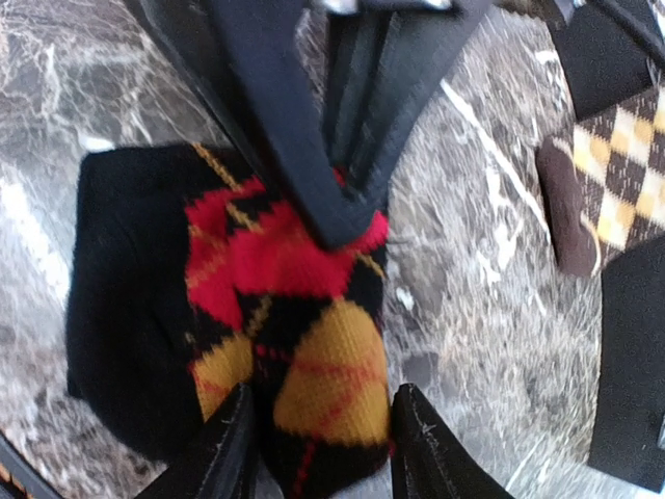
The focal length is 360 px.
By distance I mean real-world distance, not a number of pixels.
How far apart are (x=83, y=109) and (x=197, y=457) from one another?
9.6cm

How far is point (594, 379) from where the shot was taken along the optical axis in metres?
0.19

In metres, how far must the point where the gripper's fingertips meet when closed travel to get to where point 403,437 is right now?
0.03

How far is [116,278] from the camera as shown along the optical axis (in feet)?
0.25

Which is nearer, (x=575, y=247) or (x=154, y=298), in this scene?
(x=154, y=298)

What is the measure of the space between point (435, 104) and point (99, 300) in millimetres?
134

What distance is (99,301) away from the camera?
7.3 centimetres

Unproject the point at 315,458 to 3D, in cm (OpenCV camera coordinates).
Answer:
(-0.2, 5.0, 7.4)

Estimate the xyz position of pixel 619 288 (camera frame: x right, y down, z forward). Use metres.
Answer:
(0.196, 0.027, 0.177)

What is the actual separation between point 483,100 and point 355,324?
0.410ft

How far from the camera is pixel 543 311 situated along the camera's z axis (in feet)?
0.52

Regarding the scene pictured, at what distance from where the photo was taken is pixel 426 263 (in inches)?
4.98

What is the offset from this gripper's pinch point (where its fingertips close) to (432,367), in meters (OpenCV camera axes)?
(0.042, -0.005, 0.035)

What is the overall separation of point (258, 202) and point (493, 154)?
0.11m

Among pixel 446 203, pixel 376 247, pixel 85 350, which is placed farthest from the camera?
pixel 446 203

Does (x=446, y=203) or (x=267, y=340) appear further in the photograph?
(x=446, y=203)

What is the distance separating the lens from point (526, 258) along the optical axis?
15.2 centimetres

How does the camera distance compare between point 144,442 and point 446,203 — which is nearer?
point 144,442

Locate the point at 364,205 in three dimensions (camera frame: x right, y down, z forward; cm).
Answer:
(1.0, -1.0, 8.5)

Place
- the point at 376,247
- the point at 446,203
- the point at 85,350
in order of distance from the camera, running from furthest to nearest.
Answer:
the point at 446,203 → the point at 376,247 → the point at 85,350

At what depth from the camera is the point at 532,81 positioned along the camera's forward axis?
161 millimetres

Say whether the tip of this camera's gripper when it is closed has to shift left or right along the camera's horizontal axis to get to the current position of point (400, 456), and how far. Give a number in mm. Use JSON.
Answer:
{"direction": "right", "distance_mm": 20}

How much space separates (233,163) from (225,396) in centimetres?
6.2

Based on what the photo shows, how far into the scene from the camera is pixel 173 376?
79 millimetres

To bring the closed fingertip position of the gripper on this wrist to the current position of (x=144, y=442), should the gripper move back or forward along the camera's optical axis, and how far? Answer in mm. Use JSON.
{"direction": "back", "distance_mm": 18}

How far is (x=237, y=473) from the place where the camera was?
0.231 feet
